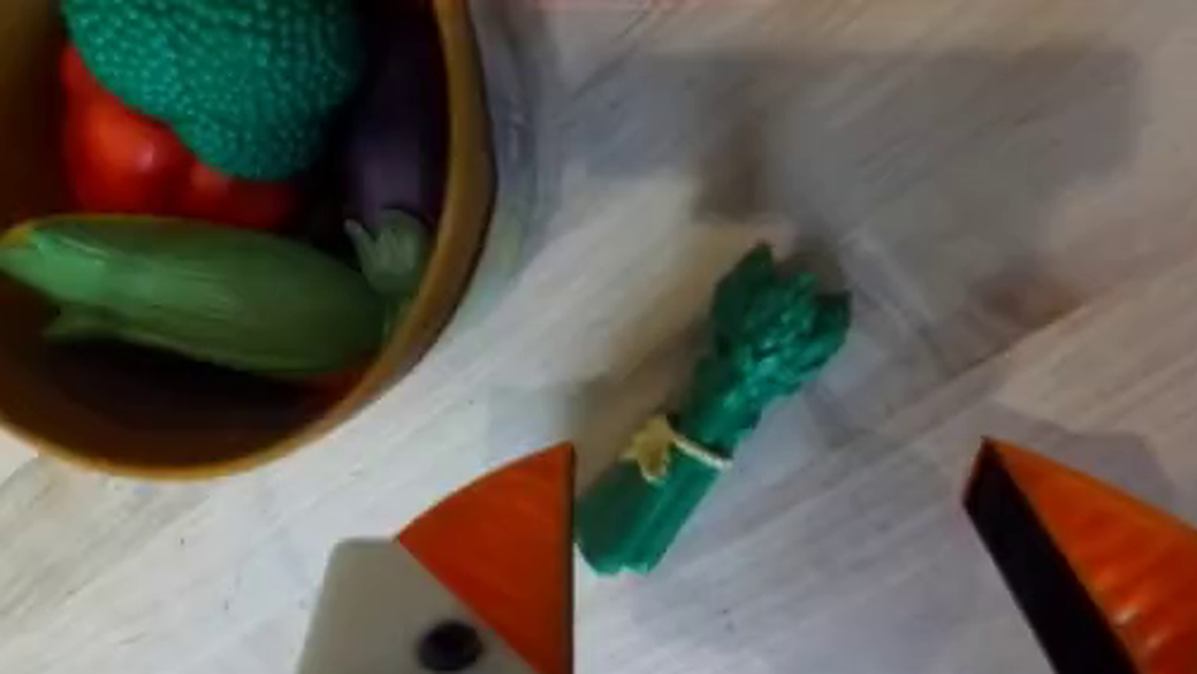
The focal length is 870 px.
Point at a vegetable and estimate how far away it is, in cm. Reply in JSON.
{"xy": [224, 296], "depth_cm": 19.1}
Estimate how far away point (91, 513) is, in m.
0.30
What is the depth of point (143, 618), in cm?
30.8
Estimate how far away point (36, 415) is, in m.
0.18
